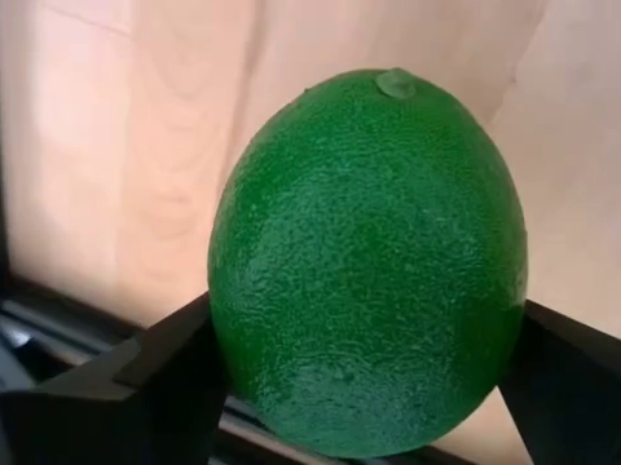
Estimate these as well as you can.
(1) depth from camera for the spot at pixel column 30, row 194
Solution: About 21.4 cm.
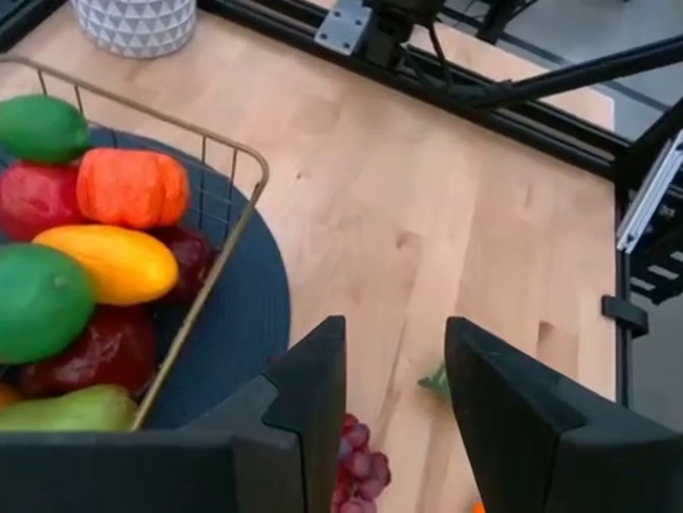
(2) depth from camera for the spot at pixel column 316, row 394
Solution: About 6.9 cm.
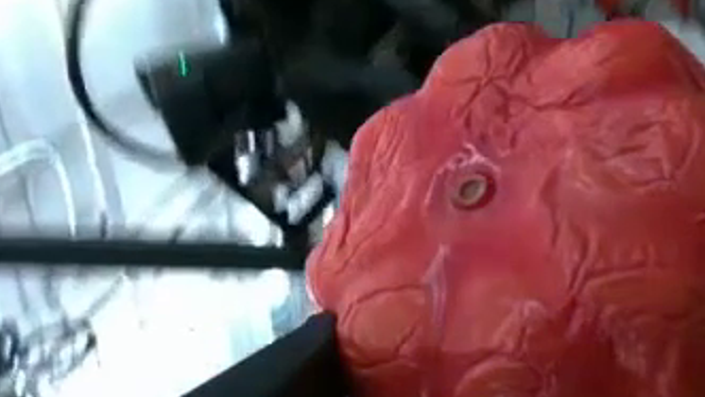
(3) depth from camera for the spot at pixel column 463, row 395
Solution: About 8.9 cm.
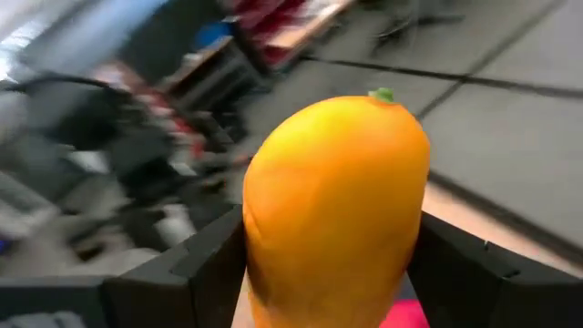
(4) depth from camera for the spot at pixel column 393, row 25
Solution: About 308.8 cm.
